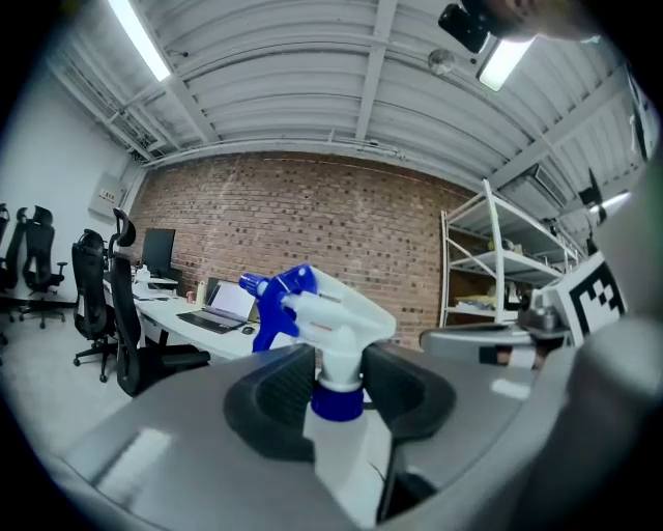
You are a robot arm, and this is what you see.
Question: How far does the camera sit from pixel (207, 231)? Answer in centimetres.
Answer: 131.9 centimetres

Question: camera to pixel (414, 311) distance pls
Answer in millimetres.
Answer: 1268 millimetres

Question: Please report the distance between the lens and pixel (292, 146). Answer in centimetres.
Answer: 143.3 centimetres

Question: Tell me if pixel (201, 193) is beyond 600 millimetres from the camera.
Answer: yes

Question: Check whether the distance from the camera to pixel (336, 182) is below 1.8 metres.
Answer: yes

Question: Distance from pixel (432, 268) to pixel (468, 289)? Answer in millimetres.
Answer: 482 millimetres

